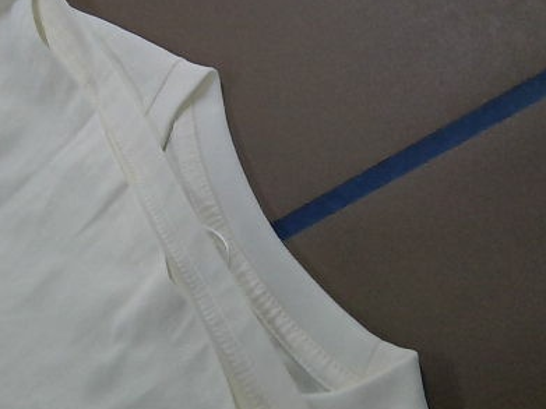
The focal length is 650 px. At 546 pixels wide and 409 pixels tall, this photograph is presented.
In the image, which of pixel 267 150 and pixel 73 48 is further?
pixel 73 48

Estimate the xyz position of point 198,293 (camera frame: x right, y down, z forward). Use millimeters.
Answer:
(-33, 40, 283)

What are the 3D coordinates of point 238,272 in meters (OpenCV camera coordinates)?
(-0.015, 0.030, 0.280)

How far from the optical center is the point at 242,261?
0.924ft

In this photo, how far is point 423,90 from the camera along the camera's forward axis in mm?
273

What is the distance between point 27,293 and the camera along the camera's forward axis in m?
0.33

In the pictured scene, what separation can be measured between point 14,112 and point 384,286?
24.5 centimetres

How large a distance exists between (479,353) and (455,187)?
0.06 m

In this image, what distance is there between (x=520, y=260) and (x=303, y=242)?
0.08 m

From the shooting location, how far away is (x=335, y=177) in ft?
0.91

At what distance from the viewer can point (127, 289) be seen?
0.30 metres

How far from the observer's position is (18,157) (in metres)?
0.36

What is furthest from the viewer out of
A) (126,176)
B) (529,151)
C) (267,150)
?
(126,176)

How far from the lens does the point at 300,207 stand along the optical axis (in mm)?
280

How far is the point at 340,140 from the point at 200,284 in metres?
0.09

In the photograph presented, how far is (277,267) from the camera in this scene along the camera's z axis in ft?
0.90

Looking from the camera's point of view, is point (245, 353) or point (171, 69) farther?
point (171, 69)

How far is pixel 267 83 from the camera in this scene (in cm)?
30.6

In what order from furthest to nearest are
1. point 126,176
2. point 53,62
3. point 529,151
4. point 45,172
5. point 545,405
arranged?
point 53,62, point 45,172, point 126,176, point 529,151, point 545,405

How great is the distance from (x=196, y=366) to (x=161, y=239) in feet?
0.21

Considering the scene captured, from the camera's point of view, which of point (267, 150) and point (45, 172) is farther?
point (45, 172)

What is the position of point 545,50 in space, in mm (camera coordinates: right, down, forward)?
(105, -59, 257)

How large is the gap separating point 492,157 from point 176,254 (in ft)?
0.46
